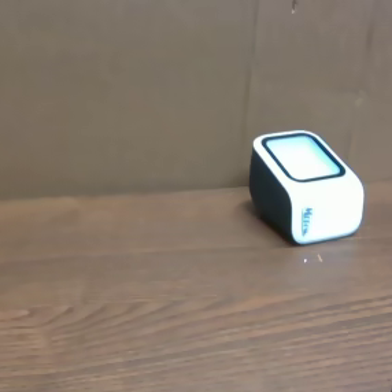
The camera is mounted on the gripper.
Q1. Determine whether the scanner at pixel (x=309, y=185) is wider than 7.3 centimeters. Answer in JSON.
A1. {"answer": true}

